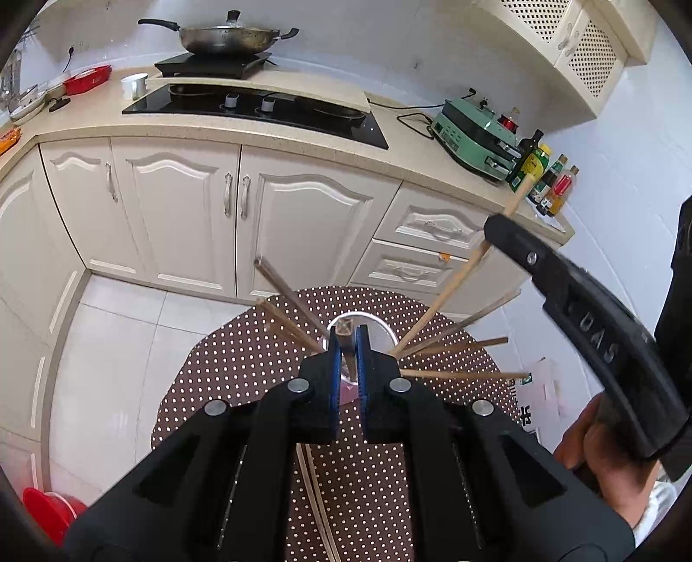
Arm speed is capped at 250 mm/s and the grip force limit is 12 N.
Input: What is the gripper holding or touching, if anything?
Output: It seems to have a wooden stick between its fingertips.
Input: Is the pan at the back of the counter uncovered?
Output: No, it has a lid
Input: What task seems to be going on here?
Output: Handling wooden sticks in a cup
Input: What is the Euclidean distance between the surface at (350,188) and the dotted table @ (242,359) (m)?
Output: 0.464m
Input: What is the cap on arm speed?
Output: 250 mm/s
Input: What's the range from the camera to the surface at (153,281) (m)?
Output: 0.848m
